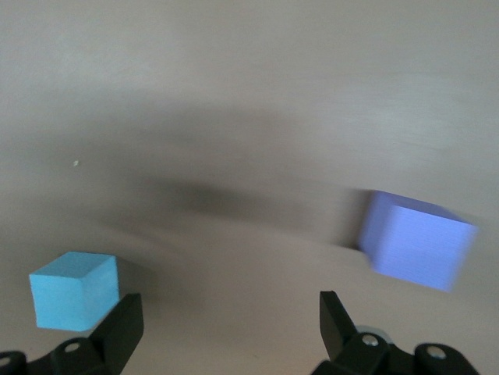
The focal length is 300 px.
Query: lateral delta fingertips to the blue block at pixel (75, 292)
Give it in m. Leave out the unit. Positive means right.
Result: -0.166
Query: If the hand keeps moving straight where it points, how far until the fingertips are level with the blue block at pixel (75, 292)? Give it in m. Leave out the unit.
Result: 0.135
